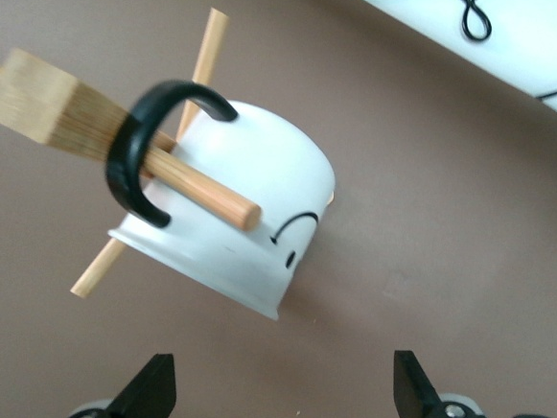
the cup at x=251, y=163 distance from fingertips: 8.9 centimetres
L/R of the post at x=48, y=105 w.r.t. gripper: left
